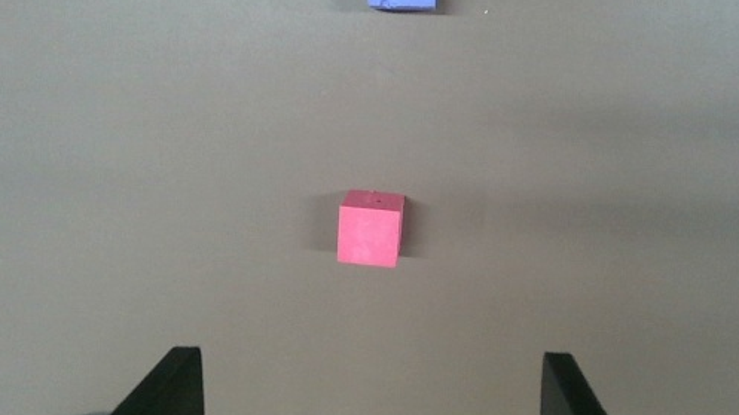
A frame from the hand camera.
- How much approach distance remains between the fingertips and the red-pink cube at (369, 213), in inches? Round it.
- 16 in
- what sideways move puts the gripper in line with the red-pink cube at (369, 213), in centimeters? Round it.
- left by 3 cm
